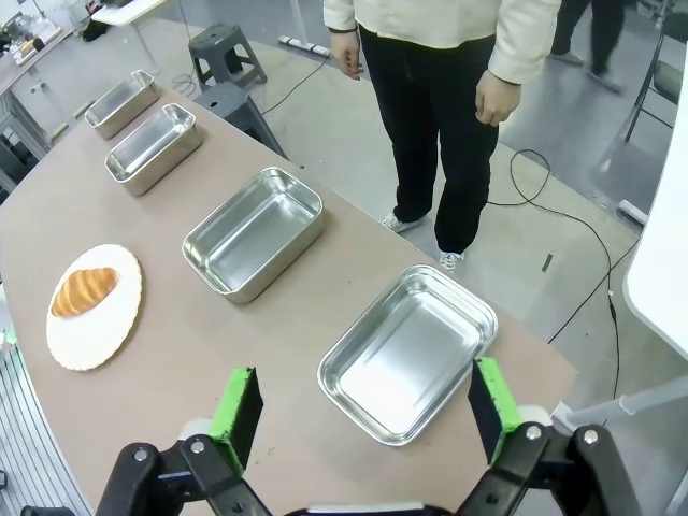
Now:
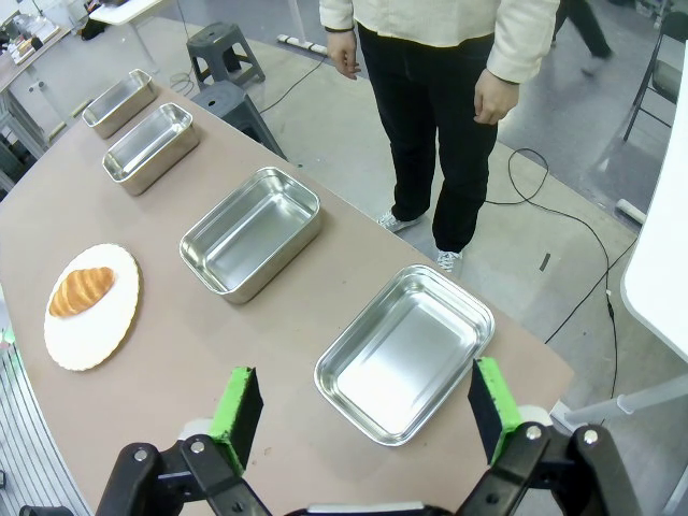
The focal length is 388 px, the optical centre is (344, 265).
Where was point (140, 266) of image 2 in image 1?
[142, 266]
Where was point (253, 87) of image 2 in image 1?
[255, 88]
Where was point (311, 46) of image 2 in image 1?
[312, 48]
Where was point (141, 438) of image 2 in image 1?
[141, 437]
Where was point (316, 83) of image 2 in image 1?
[318, 84]
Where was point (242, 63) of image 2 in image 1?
[244, 65]
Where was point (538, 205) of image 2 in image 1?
[539, 206]
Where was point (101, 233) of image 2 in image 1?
[104, 233]
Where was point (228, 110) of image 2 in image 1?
[230, 111]
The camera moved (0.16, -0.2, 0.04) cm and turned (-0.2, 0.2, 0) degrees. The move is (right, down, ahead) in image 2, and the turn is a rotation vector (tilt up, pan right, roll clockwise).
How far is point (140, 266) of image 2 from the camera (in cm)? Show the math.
Same point in image 1: (142, 266)
Lens distortion: too large to triangulate
Depth by eye ≈ 56.5 cm
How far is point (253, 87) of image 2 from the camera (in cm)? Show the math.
Same point in image 1: (255, 88)
Lens distortion: too large to triangulate
Depth by eye ≈ 221.9 cm
